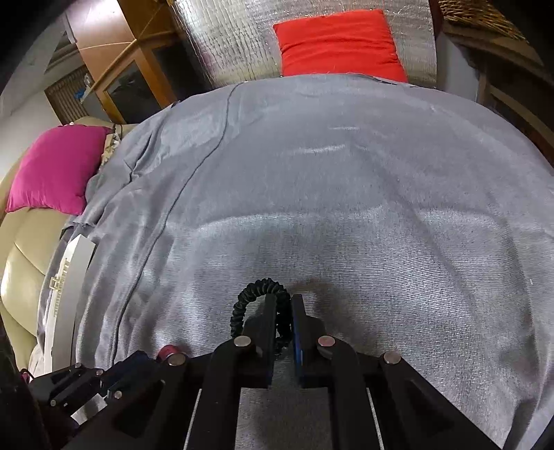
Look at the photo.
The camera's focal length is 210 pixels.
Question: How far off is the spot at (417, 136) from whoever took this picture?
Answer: 8.6 inches.

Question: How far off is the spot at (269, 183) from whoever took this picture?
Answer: 9.5 inches.

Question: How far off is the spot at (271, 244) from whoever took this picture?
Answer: 7.4 inches.

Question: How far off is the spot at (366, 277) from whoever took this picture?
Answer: 5.6 inches.

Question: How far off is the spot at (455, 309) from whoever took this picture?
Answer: 4.0 inches.

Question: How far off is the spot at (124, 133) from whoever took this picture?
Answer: 23.0 inches.

